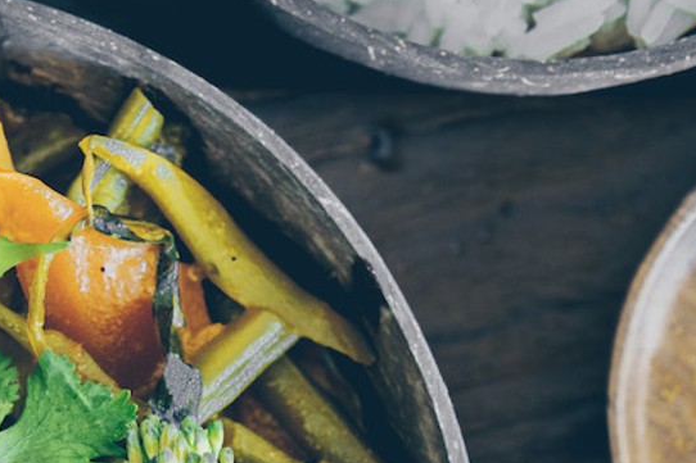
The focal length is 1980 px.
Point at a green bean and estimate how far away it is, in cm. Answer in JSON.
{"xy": [229, 248], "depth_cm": 21.8}
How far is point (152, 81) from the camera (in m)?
0.214
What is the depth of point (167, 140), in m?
0.220
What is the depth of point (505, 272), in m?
0.264
